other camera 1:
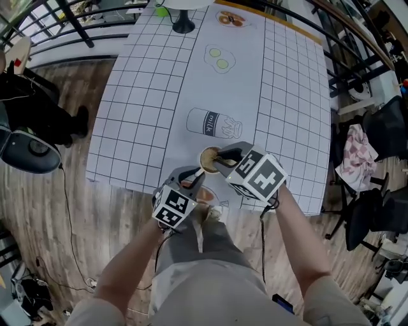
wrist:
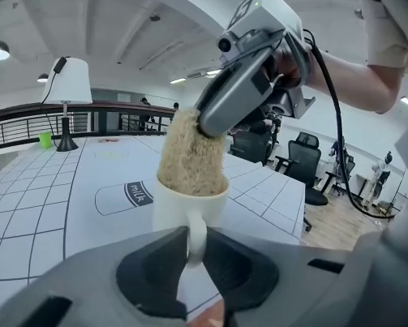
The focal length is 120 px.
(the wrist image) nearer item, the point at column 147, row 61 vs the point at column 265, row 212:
the point at column 265, row 212
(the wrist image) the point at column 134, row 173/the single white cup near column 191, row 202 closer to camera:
the single white cup near column 191, row 202
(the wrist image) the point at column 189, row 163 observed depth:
10.3 cm
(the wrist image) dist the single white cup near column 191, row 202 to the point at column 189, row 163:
3.5 cm
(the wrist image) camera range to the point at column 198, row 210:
10.9 cm
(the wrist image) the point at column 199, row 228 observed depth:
10.0 cm
